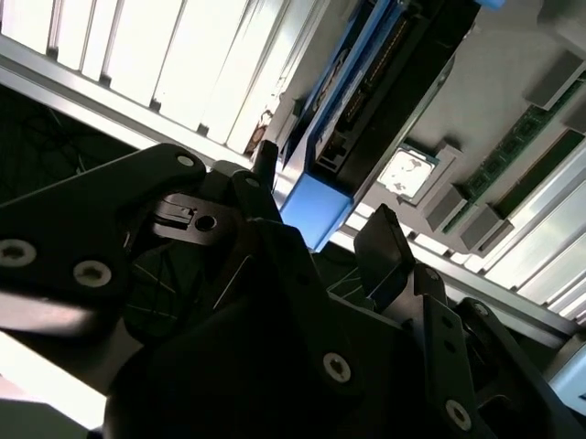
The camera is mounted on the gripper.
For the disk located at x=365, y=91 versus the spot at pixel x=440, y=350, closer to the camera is the spot at pixel x=440, y=350.
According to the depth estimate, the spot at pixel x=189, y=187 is 10.1 centimeters from the camera.
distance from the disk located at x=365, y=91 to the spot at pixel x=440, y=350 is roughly 7.9 centimeters
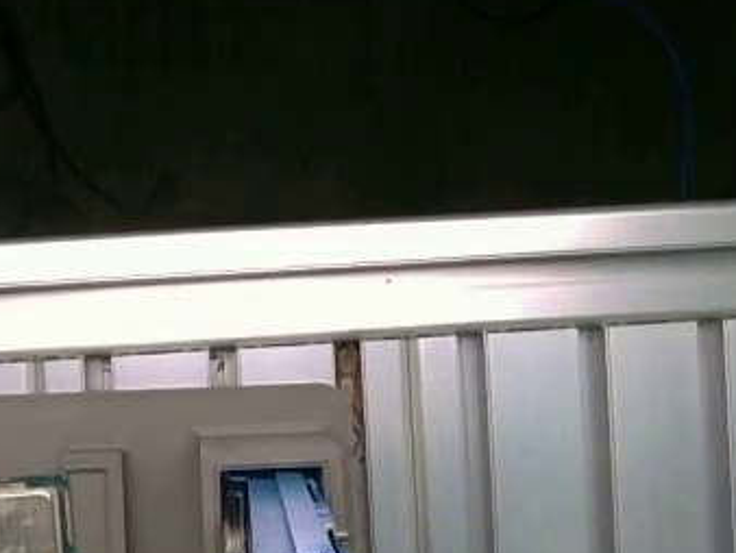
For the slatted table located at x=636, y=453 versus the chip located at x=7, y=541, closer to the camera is the chip.
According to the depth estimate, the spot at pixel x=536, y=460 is 28.8 centimeters from the camera.
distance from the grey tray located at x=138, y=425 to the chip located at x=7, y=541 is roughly 5.1 centimeters
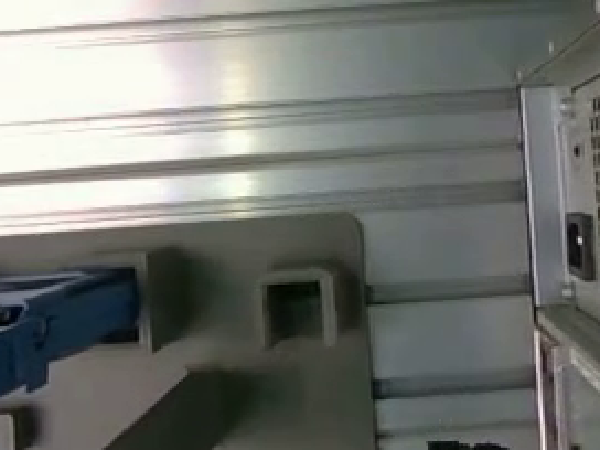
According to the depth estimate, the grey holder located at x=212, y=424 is 36.3 centimeters from the camera.
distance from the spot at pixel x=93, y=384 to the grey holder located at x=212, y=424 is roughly 5.5 centimeters
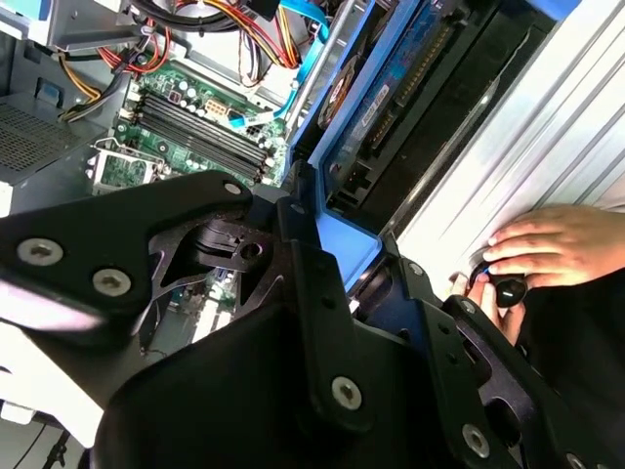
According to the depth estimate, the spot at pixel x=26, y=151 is 31.1 centimeters from the camera.
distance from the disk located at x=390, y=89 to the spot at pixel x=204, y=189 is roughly 6.8 centimeters
